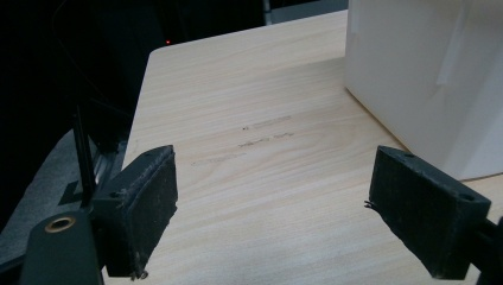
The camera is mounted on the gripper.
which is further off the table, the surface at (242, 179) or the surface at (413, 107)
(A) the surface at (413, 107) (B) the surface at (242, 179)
A
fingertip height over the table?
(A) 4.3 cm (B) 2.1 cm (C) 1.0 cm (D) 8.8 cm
D
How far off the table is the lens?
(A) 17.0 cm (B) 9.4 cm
A
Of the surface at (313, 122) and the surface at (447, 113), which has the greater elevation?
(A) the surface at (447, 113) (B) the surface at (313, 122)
A
